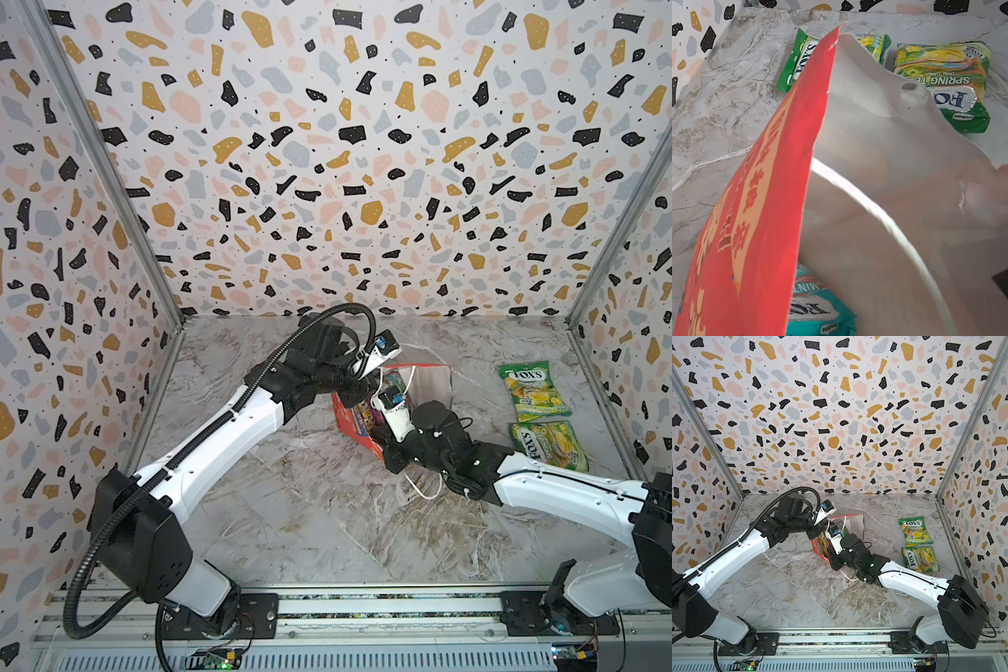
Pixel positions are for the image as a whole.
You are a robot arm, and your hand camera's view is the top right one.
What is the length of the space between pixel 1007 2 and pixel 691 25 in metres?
0.586

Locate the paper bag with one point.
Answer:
(747, 243)

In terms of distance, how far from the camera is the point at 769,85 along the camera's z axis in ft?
1.688

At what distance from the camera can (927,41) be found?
21.94 inches

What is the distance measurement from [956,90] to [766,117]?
27.6 cm

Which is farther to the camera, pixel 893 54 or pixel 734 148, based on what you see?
pixel 893 54

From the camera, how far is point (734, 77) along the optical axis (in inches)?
20.87

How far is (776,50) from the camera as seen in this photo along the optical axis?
1.855ft

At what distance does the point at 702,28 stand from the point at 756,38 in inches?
4.89

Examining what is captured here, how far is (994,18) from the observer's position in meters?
0.578

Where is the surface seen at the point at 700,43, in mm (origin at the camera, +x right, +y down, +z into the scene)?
(-309, -264, 569)

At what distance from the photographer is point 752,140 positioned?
44.6 centimetres

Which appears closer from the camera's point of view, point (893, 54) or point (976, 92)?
point (976, 92)

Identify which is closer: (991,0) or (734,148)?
(734,148)

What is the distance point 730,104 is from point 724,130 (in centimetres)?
6.1

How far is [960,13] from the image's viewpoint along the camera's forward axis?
25.85 inches

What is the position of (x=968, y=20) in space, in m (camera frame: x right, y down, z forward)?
(0.195, -0.225, 0.579)

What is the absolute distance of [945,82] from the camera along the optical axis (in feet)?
1.498
